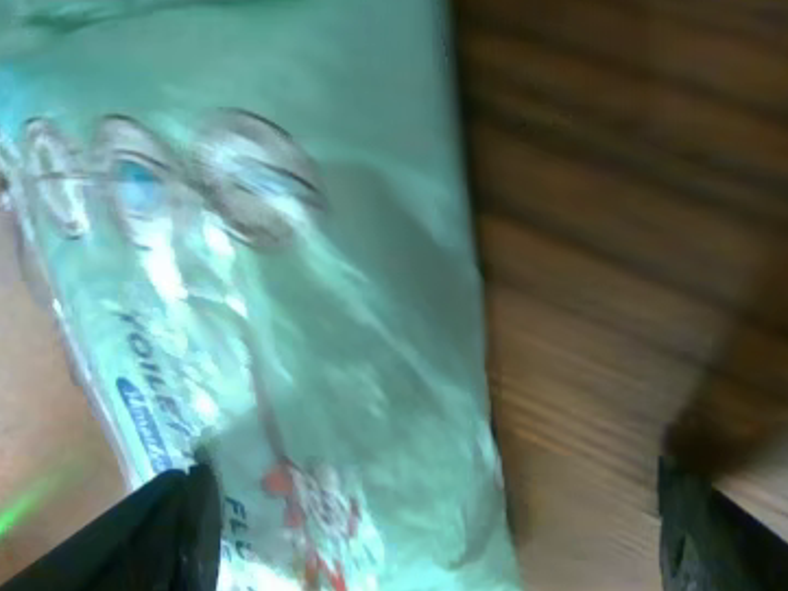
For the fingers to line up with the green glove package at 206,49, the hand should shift 23mm to the left.
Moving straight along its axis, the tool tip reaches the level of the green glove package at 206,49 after 6mm.
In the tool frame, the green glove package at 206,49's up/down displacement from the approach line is 59mm up.
